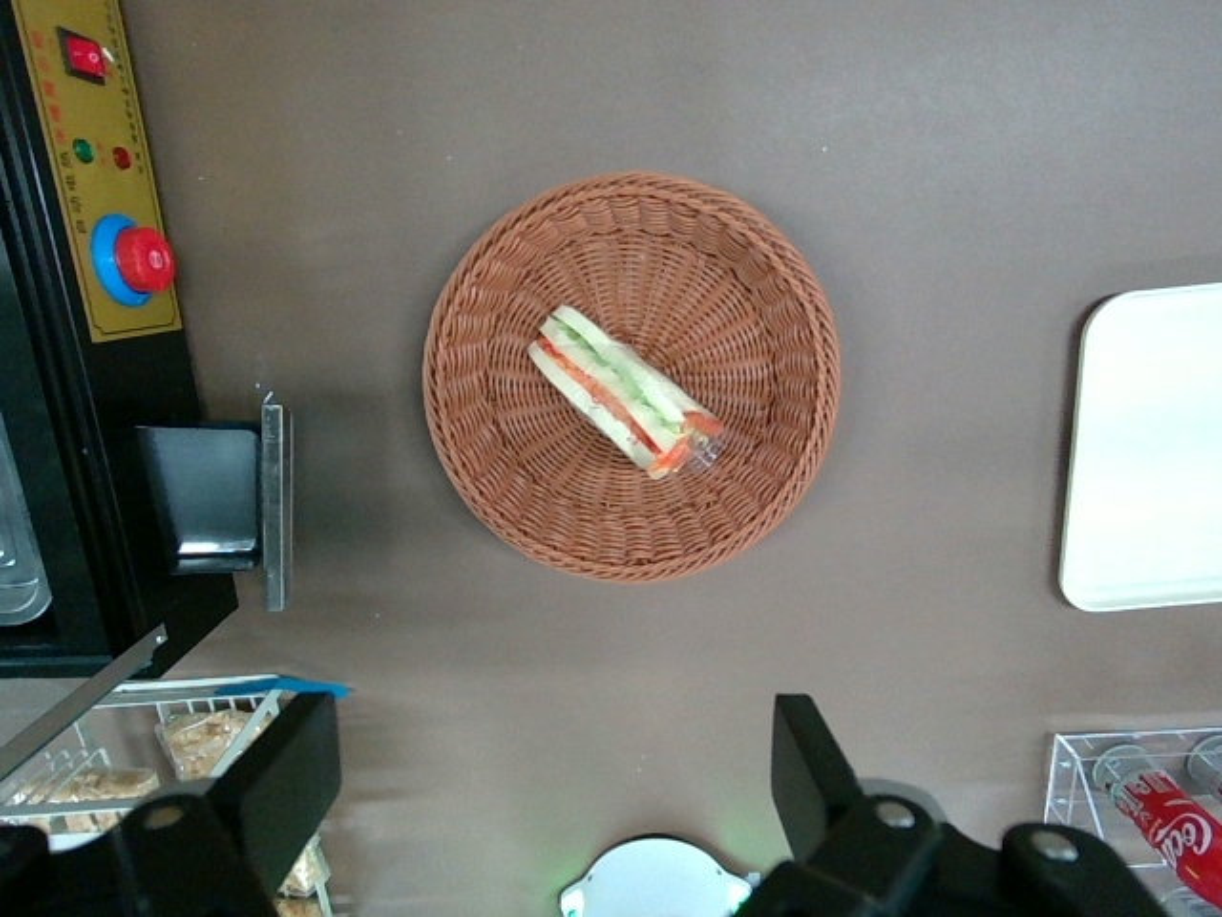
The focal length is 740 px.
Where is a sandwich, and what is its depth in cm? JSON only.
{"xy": [629, 392], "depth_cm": 47.9}
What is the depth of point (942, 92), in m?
0.511
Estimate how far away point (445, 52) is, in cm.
51.0
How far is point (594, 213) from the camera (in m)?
0.503
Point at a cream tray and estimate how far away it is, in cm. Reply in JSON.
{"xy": [1146, 449], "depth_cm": 58.4}
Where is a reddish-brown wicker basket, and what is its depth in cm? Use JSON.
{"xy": [499, 480], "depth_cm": 56.9}
